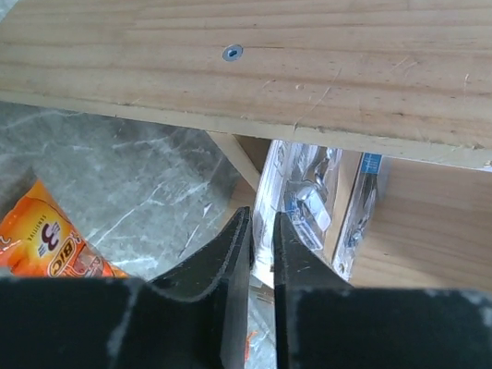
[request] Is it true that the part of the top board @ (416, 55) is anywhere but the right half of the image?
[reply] No
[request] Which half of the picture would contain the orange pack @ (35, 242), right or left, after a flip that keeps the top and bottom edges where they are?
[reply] Right
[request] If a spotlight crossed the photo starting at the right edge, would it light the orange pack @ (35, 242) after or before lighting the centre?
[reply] After
